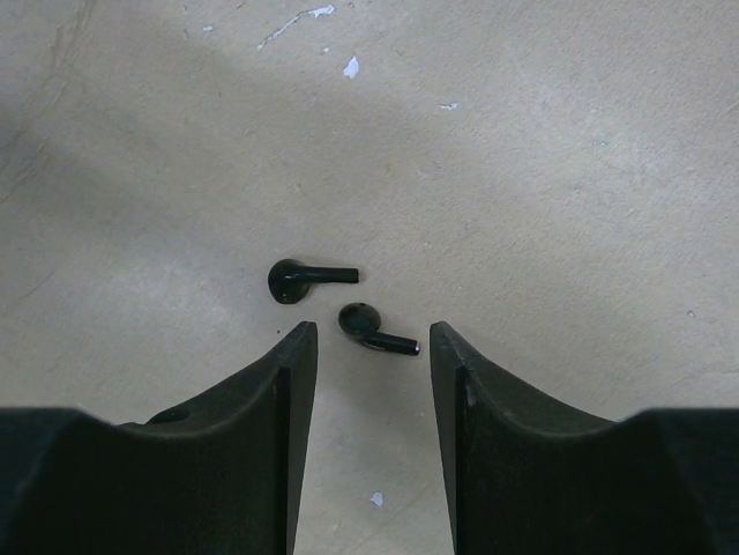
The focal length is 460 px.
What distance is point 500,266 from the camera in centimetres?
16.7

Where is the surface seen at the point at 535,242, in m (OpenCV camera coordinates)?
(0.058, -0.015, 0.165)

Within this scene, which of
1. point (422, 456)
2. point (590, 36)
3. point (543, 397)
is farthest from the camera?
point (422, 456)

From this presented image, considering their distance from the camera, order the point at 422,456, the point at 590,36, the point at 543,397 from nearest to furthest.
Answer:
the point at 543,397, the point at 590,36, the point at 422,456

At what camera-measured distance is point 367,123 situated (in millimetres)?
162

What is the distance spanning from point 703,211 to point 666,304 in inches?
1.41

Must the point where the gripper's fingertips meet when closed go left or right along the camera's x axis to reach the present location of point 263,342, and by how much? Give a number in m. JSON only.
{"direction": "left", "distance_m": 0.043}

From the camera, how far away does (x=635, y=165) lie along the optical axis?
16.0 centimetres

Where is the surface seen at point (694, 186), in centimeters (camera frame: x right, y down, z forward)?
(11.4, -3.5, 16.0)

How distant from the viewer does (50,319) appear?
0.583 ft

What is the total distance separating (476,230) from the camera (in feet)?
0.54

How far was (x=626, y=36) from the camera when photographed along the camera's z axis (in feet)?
0.51

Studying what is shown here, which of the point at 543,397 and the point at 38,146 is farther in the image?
the point at 38,146

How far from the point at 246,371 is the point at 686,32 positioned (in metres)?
0.18

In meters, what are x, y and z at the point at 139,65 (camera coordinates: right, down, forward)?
(-0.087, -0.079, 0.163)

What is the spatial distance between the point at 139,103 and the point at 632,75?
6.96 inches

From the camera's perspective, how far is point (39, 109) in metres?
0.17

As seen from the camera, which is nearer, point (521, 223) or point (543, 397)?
point (543, 397)

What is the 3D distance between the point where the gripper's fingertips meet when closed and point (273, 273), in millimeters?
43

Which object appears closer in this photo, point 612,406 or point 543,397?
point 543,397

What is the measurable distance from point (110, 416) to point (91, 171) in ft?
0.32

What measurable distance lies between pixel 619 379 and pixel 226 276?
15.4 centimetres

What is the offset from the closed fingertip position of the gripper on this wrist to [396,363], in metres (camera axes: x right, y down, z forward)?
(0.009, 0.015, 0.024)

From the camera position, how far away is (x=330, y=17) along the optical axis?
0.16 meters

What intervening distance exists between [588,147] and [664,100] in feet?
0.10

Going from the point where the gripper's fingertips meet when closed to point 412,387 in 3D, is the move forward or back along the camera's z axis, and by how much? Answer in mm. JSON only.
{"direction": "forward", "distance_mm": 25}

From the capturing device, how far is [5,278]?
0.578 feet
